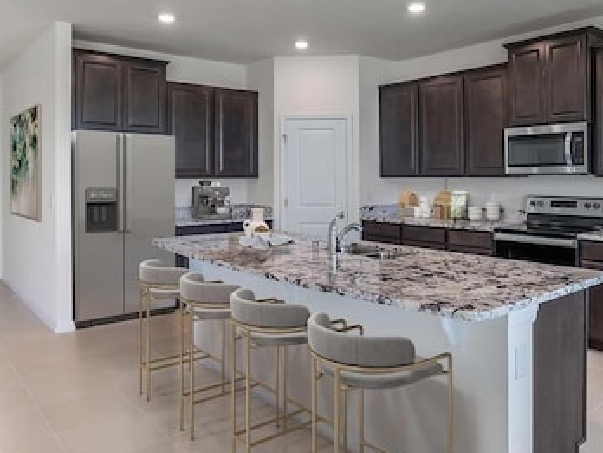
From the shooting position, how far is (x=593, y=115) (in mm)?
4198

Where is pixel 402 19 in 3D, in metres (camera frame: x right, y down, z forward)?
(0.86, -1.75, 4.59)

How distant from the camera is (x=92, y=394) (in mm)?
3610

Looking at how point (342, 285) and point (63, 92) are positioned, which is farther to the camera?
point (63, 92)

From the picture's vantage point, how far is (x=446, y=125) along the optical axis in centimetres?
543

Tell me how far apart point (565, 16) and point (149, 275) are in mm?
3787

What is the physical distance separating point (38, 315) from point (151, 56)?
2833 mm

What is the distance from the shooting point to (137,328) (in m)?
5.14

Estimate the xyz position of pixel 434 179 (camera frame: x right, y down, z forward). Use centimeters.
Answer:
(145, -51, 593)

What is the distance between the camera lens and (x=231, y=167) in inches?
246

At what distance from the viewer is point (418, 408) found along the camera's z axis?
234 centimetres

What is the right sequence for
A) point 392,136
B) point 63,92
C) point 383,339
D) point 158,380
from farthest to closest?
1. point 392,136
2. point 63,92
3. point 158,380
4. point 383,339

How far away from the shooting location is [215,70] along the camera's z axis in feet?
21.0

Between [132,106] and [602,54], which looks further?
[132,106]

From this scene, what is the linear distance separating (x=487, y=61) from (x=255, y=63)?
2.61 meters

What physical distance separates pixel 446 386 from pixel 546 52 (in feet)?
10.9

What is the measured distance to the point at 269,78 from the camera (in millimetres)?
6138

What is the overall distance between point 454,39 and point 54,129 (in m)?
3.74

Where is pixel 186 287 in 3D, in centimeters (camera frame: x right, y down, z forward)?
(-59, 31, 296)

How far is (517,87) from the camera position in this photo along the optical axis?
462 centimetres

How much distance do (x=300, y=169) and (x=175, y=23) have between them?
1991 millimetres

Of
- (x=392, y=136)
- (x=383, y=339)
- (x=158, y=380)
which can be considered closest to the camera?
(x=383, y=339)

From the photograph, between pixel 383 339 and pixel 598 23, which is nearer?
pixel 383 339
